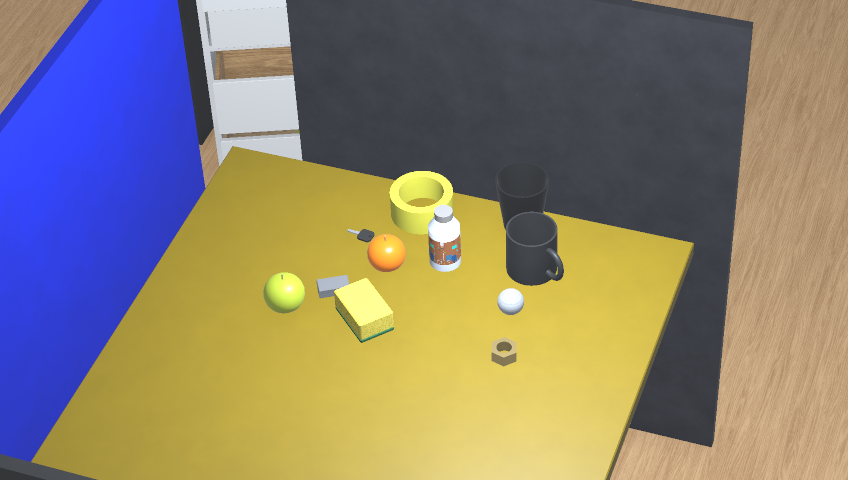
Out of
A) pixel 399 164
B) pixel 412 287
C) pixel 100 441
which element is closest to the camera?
pixel 100 441

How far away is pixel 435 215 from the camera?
10.663ft

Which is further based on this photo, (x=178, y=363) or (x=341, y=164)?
(x=341, y=164)

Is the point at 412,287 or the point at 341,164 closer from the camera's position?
the point at 412,287

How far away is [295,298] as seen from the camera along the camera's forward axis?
3.22 m

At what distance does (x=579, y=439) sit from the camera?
3.04m

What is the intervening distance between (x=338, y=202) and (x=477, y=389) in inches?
19.43

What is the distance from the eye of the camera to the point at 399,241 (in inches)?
129.72

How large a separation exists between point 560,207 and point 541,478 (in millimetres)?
921

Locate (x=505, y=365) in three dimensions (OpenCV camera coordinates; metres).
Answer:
(0.127, 0.196, 3.153)

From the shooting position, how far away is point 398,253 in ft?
10.77

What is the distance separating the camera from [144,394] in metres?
3.14

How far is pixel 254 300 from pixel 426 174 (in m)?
0.37

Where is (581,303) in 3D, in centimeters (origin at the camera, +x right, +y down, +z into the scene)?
(25.3, 10.2, 324.7)

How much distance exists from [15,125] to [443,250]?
2.413ft

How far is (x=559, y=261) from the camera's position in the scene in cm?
322.1

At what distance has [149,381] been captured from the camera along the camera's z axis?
315.7 centimetres
